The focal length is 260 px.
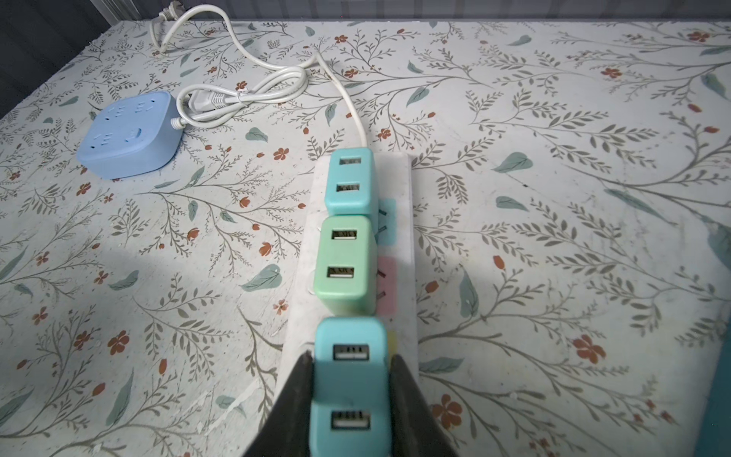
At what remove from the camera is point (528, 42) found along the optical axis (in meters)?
0.284

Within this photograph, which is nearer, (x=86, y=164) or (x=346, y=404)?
(x=346, y=404)

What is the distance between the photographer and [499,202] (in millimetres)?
202

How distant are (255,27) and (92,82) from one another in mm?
276

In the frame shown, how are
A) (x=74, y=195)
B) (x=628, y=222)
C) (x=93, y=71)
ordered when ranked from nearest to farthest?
(x=628, y=222) < (x=74, y=195) < (x=93, y=71)

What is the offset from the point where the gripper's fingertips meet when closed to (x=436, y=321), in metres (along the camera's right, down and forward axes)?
(0.058, 0.011, 0.077)

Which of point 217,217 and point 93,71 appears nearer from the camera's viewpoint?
point 217,217

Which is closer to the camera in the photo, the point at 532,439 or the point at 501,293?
the point at 532,439

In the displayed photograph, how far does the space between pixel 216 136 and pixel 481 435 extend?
1.130 ft

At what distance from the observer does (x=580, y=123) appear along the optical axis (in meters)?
0.224

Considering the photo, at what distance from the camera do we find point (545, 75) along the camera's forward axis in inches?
10.09

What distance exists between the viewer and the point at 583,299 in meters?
0.163

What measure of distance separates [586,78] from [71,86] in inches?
27.92

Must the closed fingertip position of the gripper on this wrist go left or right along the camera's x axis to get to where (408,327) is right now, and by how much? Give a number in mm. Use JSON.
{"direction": "right", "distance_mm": 33}

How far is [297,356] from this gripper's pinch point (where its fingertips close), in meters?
0.064

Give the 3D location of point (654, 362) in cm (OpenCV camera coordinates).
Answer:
(16.9, 7.3, 14.4)

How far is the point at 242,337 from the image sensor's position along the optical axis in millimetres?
187

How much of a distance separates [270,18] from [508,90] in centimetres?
41.6

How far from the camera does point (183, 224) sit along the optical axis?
0.246 m

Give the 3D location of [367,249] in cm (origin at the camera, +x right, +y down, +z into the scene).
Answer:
(0.7, 1.2, 12.2)

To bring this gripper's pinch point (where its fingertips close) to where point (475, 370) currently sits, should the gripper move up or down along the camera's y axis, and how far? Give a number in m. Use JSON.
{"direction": "down", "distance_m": 0.033}

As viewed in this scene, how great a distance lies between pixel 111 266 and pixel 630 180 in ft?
1.443

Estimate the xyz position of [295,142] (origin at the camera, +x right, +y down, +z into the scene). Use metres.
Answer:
(-0.060, -0.079, 0.272)

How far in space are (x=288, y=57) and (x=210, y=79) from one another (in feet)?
0.370

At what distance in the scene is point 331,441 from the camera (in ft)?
0.255

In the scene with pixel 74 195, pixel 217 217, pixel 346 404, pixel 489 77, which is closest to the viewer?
pixel 346 404

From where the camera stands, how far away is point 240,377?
17.5 centimetres
